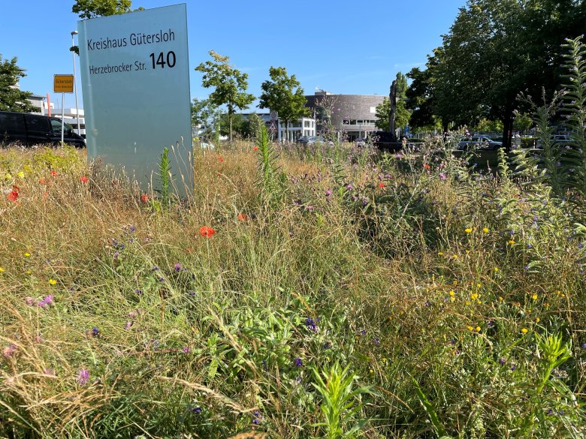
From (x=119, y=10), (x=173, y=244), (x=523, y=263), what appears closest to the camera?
(x=523, y=263)

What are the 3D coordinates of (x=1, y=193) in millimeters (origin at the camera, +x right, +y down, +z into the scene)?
(-2851, -250, 4254)

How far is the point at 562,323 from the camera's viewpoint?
2129 millimetres

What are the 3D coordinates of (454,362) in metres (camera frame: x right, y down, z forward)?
(0.67, 0.59, 1.81)

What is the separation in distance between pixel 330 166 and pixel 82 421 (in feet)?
12.6

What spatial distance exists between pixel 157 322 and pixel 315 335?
81 centimetres

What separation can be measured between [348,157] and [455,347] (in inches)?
191

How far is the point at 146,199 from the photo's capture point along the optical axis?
4039 mm

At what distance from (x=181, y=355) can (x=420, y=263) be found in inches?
68.4

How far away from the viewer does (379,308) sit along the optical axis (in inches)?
87.4

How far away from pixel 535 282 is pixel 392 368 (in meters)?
1.16

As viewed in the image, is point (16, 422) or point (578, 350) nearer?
point (16, 422)

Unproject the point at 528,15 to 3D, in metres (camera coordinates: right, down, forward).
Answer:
(9.35, -8.11, 17.25)

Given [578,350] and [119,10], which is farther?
[119,10]

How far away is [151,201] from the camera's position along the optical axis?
4.27 m

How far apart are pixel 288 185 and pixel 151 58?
8.67 feet

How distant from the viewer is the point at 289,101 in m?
39.0

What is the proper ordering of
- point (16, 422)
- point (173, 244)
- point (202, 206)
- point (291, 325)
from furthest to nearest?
point (202, 206) > point (173, 244) > point (291, 325) > point (16, 422)

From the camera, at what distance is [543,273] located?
245cm

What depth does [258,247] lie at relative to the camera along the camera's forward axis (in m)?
2.87

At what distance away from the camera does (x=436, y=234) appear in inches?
135

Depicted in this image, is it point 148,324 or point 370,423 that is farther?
point 148,324

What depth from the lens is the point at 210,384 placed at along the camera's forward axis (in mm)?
1749
